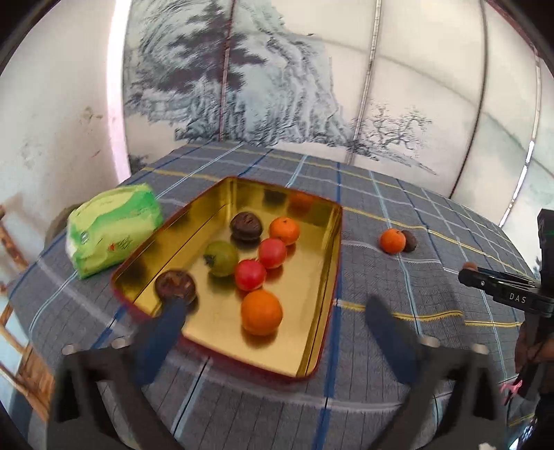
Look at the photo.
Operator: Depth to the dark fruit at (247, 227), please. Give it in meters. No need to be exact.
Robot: Around 0.26 meters.
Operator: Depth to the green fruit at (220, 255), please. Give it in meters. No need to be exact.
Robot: Around 0.21 meters.
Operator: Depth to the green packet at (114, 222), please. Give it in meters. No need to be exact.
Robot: Around 0.19 meters.
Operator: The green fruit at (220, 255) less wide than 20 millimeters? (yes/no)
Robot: No
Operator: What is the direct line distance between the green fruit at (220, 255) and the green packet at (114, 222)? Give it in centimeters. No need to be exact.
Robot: About 13 centimeters.
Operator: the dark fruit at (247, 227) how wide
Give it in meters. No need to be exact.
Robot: Just about 0.04 meters.
